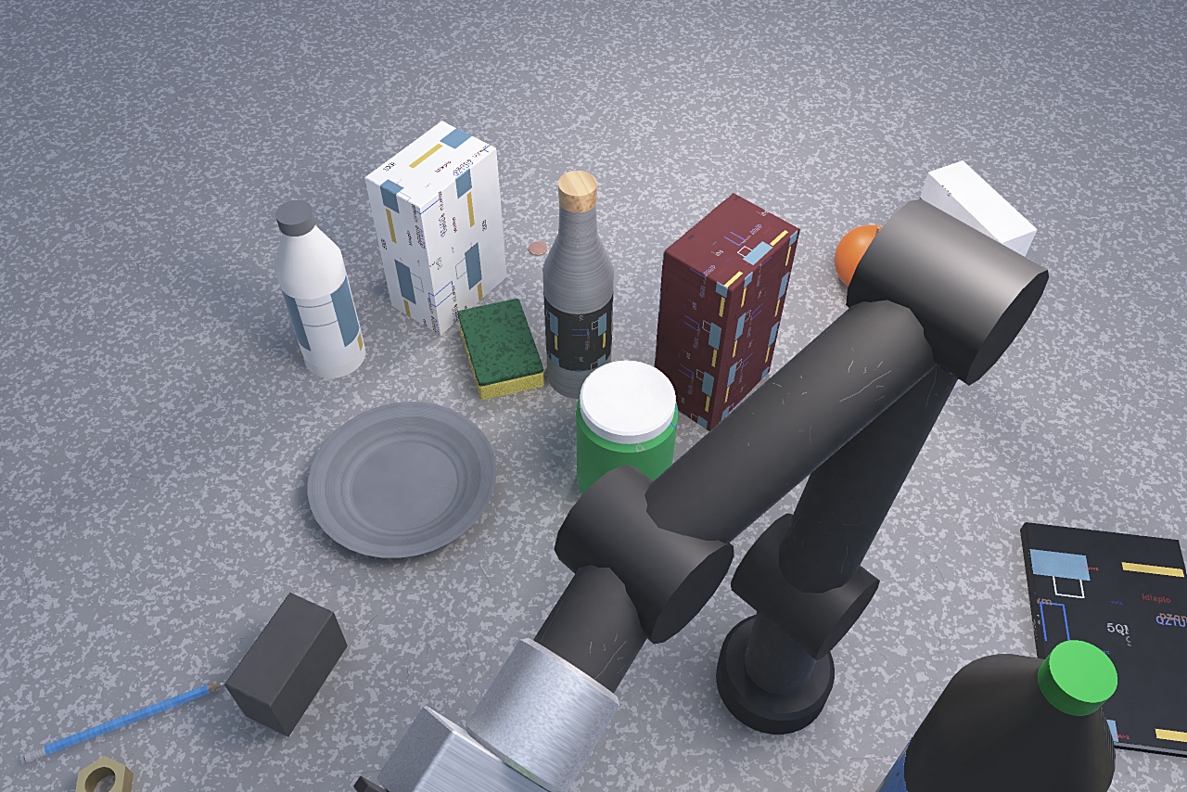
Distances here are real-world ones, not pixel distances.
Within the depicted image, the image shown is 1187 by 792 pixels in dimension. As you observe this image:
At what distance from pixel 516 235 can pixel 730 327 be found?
1.129 feet

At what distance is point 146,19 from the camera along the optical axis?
1.35 metres

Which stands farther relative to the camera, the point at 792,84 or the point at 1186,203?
the point at 792,84

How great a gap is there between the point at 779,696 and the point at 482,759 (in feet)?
1.08

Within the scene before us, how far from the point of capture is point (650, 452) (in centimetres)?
81.7

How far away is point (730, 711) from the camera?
30.72 inches

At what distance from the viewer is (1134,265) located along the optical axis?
3.550 ft

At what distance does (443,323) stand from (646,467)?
0.942ft

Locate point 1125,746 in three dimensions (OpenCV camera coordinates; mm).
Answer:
(391, 257, 769)

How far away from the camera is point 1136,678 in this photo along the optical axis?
0.79m

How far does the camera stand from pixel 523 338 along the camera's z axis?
97.9 cm

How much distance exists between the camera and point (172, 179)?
3.796ft

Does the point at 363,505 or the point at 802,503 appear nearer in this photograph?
the point at 802,503

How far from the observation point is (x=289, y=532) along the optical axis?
879 millimetres

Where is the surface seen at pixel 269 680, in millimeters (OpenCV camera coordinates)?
(-228, 200, 736)

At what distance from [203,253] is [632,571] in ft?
2.44

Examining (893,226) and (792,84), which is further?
(792,84)
